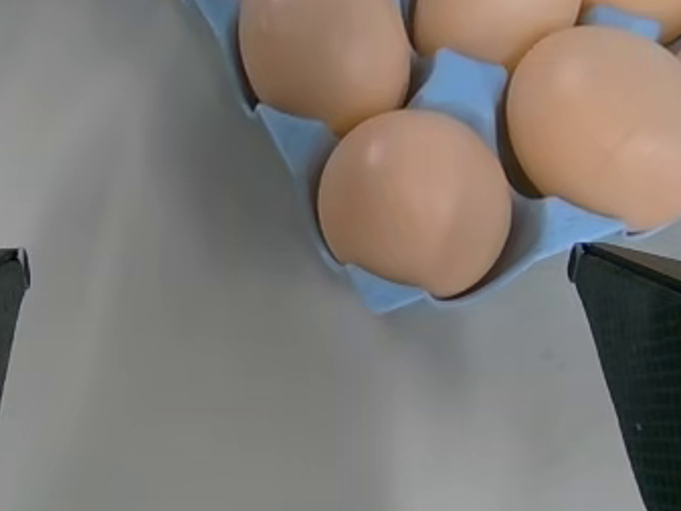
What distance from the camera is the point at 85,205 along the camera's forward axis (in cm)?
20.1

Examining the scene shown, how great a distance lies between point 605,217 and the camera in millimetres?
176

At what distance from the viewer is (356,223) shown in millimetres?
160

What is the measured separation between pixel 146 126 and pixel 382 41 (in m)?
0.075

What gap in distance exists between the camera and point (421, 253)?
0.521 ft

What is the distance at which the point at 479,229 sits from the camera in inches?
6.29

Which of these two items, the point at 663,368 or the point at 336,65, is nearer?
the point at 663,368

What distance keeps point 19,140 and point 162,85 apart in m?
0.044

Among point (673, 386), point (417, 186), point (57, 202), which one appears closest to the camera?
point (673, 386)

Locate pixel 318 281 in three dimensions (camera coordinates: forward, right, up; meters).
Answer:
(0.192, -0.006, -0.006)

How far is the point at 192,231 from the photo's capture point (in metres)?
0.198

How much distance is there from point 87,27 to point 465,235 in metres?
0.150

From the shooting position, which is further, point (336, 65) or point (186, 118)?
point (186, 118)

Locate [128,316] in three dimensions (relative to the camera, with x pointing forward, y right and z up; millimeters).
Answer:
(182, -49, -14)

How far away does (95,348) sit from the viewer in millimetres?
177

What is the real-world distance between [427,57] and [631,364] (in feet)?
0.384

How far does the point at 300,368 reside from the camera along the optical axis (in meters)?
0.178

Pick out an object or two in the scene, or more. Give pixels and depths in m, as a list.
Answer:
- carton [296,138]: 0.176 m
